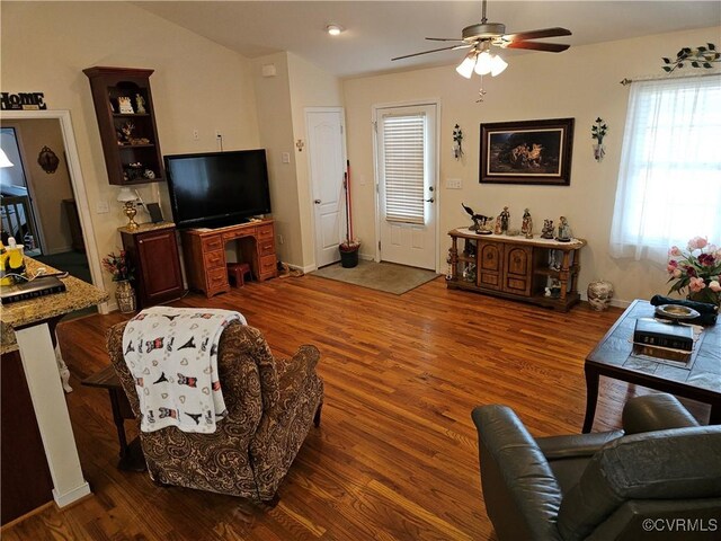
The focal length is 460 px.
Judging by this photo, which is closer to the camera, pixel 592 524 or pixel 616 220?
pixel 592 524

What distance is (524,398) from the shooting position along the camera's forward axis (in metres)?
3.15

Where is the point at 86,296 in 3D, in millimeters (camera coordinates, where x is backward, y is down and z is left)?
(-2318, 133, 1379)

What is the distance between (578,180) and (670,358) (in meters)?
2.66

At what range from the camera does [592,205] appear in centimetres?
464

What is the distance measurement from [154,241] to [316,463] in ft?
11.4

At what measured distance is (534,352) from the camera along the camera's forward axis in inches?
150

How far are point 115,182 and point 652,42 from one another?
5275 mm

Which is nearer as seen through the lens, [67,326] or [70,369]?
[70,369]

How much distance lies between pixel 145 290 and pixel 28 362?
10.2ft

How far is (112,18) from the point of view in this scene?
475 cm

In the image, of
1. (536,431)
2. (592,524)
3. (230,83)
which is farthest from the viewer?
(230,83)

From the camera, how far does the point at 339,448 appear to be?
2719mm

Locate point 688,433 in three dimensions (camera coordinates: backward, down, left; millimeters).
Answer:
(-1155, 408, -823)

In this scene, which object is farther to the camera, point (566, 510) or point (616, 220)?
point (616, 220)

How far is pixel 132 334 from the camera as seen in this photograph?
1.93m

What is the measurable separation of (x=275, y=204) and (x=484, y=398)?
13.7 ft

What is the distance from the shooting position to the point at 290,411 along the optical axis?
2240 millimetres

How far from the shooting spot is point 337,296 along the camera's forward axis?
17.6 ft

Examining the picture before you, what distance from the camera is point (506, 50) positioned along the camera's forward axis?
4.68 meters

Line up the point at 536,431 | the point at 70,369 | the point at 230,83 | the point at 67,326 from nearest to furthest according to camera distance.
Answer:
the point at 536,431 → the point at 70,369 → the point at 67,326 → the point at 230,83

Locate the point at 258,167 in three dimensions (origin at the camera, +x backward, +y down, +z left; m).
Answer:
(-6.08, -1.36, 1.34)

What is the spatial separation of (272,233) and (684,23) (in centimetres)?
466
